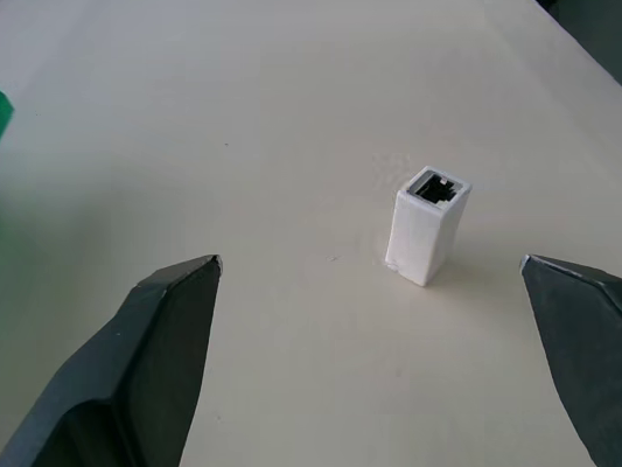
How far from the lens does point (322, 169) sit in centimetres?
19.6

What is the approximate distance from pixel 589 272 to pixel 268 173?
0.14 m

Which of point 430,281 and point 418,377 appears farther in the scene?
point 430,281

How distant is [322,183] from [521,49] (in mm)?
177

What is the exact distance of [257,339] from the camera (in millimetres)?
139

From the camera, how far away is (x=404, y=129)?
217mm

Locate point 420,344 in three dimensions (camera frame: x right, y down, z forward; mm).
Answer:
(33, 34, 138)

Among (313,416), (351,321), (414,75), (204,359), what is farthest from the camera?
(414,75)

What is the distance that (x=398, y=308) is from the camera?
0.15 m

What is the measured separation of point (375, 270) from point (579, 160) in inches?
4.47

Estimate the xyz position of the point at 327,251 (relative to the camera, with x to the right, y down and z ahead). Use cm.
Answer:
(0.6, 0.7, 16.5)

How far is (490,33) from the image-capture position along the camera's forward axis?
0.29m

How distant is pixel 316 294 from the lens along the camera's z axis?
15.2 cm

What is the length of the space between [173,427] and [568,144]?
20.8 cm

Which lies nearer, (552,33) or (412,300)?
(412,300)

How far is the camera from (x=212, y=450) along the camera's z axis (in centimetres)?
11.1

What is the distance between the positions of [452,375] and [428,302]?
2.7 cm

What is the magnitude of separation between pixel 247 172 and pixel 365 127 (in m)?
0.06

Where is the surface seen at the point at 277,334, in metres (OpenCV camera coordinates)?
(-0.010, 0.031, 0.141)

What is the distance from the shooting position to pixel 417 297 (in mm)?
151

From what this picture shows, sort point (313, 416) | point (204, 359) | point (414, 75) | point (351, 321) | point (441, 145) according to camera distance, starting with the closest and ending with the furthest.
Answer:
point (204, 359) < point (313, 416) < point (351, 321) < point (441, 145) < point (414, 75)

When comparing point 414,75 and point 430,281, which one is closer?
point 430,281

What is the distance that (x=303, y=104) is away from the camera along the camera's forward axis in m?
0.23
